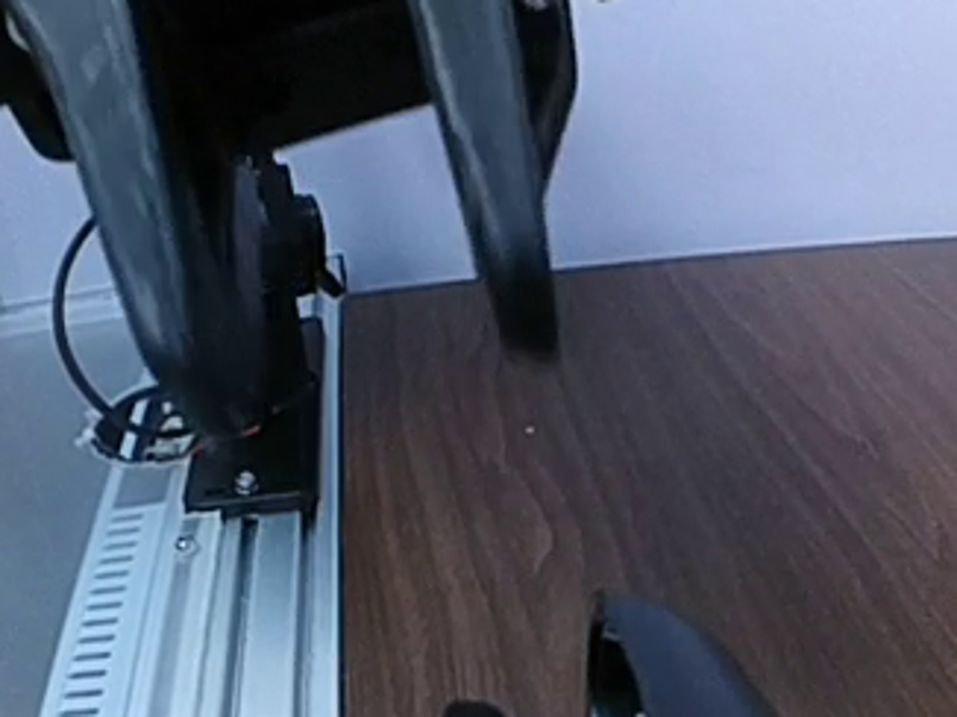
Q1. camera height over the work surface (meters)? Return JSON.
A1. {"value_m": 0.292}

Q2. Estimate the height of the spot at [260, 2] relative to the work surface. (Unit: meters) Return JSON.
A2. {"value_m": 0.274}

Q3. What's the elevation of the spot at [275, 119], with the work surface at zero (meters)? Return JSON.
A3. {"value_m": 0.256}

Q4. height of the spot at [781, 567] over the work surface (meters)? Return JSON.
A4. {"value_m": 0.000}

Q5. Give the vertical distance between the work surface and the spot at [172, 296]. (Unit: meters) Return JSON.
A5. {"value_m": 0.262}

